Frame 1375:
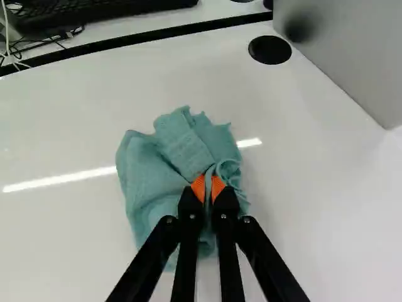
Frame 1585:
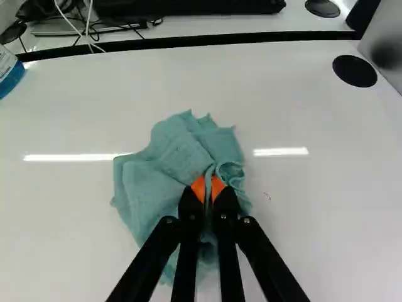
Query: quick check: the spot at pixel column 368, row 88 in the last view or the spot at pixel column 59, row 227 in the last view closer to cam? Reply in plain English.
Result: The spot at pixel column 59, row 227 in the last view.
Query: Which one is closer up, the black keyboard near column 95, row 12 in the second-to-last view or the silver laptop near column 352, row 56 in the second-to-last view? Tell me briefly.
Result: The silver laptop, by the look of it.
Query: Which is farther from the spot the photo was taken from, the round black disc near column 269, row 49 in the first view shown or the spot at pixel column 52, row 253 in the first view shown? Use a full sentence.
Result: That would be the round black disc near column 269, row 49 in the first view shown.
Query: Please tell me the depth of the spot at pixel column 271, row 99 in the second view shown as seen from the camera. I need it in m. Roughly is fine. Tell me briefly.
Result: About 0.27m from the camera.
